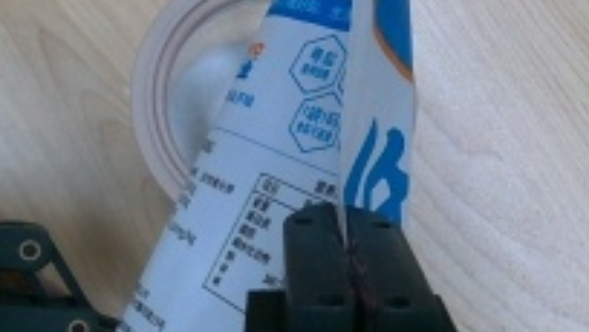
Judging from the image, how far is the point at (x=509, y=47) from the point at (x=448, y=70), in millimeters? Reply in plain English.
The point at (x=448, y=70) lies at a distance from the point at (x=509, y=47) of about 29 mm.
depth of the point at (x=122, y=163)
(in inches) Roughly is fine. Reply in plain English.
The depth of the point at (x=122, y=163) is 10 in.
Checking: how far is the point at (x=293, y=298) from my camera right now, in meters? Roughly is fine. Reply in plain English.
The point at (x=293, y=298) appears at a camera distance of 0.08 m.
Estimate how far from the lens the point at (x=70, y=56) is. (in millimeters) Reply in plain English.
Measured from the camera, the point at (x=70, y=56) is 266 mm away.
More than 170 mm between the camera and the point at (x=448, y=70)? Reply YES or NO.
YES
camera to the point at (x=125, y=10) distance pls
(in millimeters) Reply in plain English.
Relative to the camera, the point at (x=125, y=10) sits at a depth of 270 mm.
